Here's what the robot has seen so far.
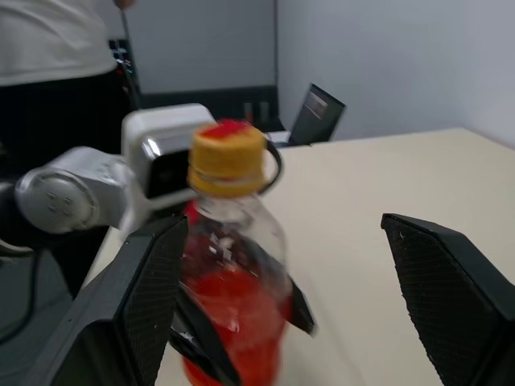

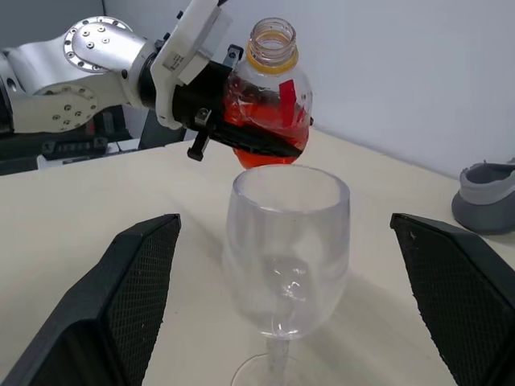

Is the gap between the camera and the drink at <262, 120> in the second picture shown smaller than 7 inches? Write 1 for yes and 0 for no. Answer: 0
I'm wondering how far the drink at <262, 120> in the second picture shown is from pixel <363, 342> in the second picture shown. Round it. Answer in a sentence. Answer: The 3D distance between pixel <363, 342> in the second picture shown and the drink at <262, 120> in the second picture shown comes to 8 inches.
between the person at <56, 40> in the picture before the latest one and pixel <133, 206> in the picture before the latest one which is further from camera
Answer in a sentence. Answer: Of the pair the person at <56, 40> in the picture before the latest one and pixel <133, 206> in the picture before the latest one, the one farther out is the person at <56, 40> in the picture before the latest one.
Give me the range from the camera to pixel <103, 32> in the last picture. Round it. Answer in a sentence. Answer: Along the camera's viewing axis, pixel <103, 32> in the last picture is 10 inches out.
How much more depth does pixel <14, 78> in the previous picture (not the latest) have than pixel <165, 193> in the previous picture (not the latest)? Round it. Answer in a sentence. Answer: Pixel <14, 78> in the previous picture (not the latest) is farther from the camera than pixel <165, 193> in the previous picture (not the latest) by 23 inches.
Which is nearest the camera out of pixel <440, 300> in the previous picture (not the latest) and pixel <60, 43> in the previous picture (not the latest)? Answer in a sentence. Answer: Pixel <440, 300> in the previous picture (not the latest) and pixel <60, 43> in the previous picture (not the latest) differ in depth, and the closer of them is pixel <440, 300> in the previous picture (not the latest).
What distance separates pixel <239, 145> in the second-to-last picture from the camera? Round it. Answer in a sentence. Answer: Pixel <239, 145> in the second-to-last picture is at a depth of 4 inches.
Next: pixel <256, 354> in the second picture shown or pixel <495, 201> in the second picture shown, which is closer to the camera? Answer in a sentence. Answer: When pixel <256, 354> in the second picture shown and pixel <495, 201> in the second picture shown are compared by distance to the camera, the closer is pixel <256, 354> in the second picture shown.
